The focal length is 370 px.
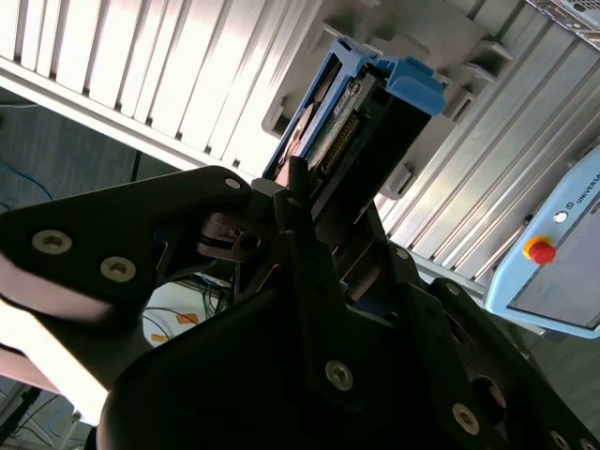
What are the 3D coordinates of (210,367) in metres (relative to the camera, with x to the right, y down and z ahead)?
(-0.015, 0.025, 0.064)

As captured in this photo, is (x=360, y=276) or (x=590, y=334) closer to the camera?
(x=360, y=276)

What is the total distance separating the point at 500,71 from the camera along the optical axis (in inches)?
15.01

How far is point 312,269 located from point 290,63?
38.6 centimetres

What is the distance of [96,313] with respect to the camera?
0.223ft

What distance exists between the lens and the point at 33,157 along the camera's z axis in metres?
1.37

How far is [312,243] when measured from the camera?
0.10 metres

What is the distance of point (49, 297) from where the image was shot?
67mm

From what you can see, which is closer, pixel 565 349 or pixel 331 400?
pixel 331 400

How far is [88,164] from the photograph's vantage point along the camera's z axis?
4.532 ft

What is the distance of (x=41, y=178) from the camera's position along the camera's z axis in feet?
4.64

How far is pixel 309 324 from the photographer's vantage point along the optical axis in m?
0.07

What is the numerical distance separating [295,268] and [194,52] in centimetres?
40.9

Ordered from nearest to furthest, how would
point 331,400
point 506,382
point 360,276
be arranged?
point 331,400, point 506,382, point 360,276

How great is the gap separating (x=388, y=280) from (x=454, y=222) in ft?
1.48

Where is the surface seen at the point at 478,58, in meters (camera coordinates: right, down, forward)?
(0.193, -0.177, 0.395)

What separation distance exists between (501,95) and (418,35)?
126 millimetres
